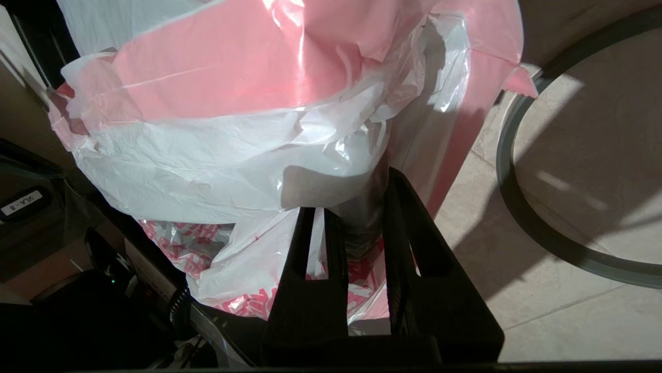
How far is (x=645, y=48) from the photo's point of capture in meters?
0.263

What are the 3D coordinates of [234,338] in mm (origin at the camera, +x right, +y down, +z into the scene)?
(-119, 182, 403)

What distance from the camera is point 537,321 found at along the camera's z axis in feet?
1.488

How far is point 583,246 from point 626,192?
0.254 ft

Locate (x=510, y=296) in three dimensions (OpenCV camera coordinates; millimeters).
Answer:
(243, 148, 457)

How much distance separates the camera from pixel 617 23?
263 millimetres

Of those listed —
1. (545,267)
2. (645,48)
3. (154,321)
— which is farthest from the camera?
(154,321)

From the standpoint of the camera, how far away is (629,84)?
0.279 metres

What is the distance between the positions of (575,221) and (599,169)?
6.6 cm

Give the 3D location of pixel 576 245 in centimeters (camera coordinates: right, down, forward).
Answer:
(27.0, 6.4, 36.9)

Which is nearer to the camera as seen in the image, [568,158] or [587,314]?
[568,158]

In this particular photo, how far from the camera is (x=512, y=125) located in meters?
0.348

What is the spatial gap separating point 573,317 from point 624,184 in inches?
7.74

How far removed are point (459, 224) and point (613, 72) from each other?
0.752ft

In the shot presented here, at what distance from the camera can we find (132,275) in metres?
0.483

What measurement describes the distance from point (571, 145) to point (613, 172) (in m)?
0.043

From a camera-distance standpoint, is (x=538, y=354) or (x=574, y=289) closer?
(x=574, y=289)

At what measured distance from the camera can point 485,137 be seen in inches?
14.70

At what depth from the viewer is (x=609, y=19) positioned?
26.5 cm

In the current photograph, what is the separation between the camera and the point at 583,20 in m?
0.274

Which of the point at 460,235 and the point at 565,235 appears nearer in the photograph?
the point at 565,235

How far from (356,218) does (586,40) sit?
295mm

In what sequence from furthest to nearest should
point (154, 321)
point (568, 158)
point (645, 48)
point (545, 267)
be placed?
point (154, 321) → point (545, 267) → point (568, 158) → point (645, 48)
